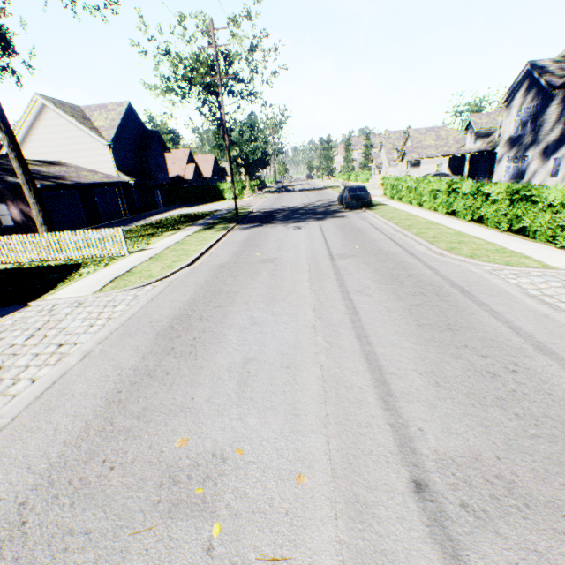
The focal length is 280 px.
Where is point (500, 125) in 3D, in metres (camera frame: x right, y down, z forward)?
(21.34, -15.37, 27.70)

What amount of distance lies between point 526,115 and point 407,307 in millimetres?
26725

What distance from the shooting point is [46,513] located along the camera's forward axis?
9.09ft

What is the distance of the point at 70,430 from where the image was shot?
12.2 feet

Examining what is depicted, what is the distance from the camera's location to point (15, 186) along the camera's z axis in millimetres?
18750

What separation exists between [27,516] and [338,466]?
3110 mm

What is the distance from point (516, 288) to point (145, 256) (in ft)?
41.5

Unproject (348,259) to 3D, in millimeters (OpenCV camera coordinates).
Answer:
(2275, -809, 9773)

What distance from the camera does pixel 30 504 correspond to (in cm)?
286

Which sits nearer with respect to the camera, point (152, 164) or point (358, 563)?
point (358, 563)

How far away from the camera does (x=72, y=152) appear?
89.3 feet

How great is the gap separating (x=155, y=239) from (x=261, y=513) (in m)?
15.9

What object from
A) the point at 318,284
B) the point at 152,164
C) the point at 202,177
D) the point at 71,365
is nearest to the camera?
the point at 71,365

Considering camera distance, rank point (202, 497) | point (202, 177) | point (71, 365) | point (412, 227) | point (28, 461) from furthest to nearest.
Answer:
point (202, 177) > point (412, 227) > point (71, 365) > point (28, 461) > point (202, 497)

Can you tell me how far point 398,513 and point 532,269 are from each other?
7.70m

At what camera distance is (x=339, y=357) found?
4715 millimetres

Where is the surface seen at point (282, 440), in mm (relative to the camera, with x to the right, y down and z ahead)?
(5, 1866, 3326)

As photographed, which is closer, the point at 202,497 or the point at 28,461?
the point at 202,497

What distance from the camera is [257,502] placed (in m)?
2.72

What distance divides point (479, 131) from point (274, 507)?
36.4 metres

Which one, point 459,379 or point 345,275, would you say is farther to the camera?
point 345,275

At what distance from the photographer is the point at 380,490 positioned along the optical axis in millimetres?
2736

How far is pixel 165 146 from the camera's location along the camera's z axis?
35375 mm
